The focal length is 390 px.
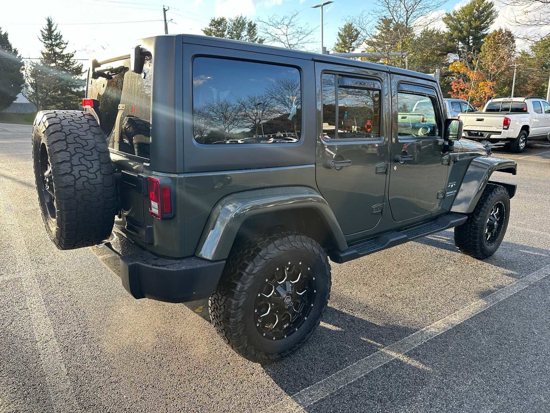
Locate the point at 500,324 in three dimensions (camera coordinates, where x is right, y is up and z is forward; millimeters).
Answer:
(1795, -938, 3104)

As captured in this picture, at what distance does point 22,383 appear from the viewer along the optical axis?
2363 mm

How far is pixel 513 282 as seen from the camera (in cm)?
387

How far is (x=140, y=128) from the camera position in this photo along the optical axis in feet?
7.79

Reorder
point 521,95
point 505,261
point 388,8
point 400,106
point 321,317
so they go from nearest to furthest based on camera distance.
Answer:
1. point 321,317
2. point 400,106
3. point 505,261
4. point 388,8
5. point 521,95

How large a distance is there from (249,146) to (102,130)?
126cm

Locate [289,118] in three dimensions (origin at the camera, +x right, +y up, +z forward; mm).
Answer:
(98, 602, 2680)

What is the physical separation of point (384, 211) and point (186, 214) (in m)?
1.93

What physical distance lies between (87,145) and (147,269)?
842 mm

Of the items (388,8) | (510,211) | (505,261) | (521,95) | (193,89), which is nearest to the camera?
(193,89)

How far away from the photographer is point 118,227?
2.80 metres

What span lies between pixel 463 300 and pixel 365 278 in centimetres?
90

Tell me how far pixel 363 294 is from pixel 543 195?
6001 millimetres

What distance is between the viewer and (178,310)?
3264mm

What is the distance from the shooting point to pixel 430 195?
392 centimetres

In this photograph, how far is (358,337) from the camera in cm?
293

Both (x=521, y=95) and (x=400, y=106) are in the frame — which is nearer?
(x=400, y=106)

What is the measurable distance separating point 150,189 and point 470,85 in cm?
3333

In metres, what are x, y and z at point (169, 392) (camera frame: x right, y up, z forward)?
(-0.63, -1.11, 2.33)

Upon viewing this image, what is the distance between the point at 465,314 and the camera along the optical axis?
3.25 meters

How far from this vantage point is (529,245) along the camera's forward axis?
4.86 metres

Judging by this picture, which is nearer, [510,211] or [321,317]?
[321,317]

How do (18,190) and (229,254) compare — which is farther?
(18,190)
